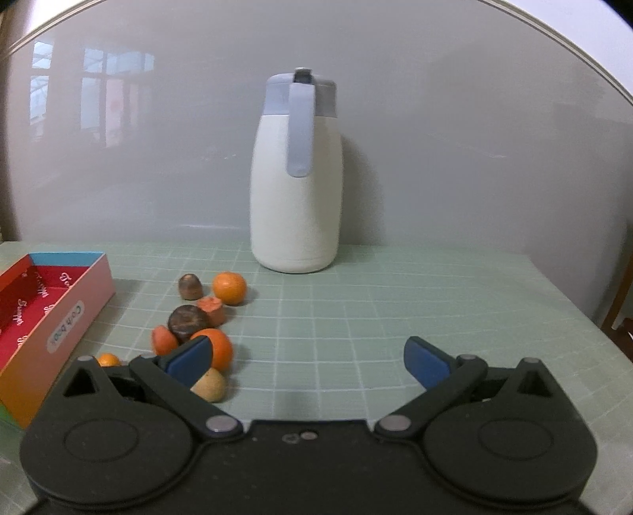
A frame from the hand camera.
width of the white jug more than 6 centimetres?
yes

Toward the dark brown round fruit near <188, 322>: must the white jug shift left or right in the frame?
left

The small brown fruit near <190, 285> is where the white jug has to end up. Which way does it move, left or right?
left

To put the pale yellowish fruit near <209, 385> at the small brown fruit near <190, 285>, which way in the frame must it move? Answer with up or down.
up

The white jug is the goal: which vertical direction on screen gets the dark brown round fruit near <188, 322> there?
up

